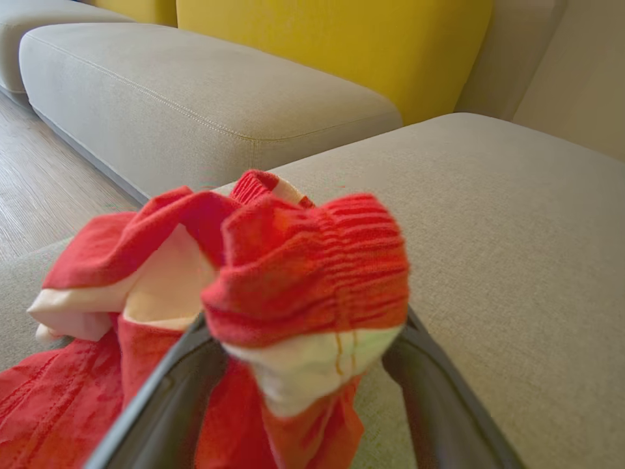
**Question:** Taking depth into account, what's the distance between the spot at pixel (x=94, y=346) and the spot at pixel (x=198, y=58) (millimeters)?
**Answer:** about 682mm

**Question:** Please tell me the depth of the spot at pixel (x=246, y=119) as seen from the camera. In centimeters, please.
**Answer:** about 47.5cm

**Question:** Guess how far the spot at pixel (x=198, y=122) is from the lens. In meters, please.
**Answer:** about 0.493m

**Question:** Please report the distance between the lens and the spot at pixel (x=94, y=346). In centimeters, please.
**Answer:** about 13.8cm

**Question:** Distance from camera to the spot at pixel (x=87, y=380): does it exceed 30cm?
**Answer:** no

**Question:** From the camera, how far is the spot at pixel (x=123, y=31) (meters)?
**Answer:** about 0.811m

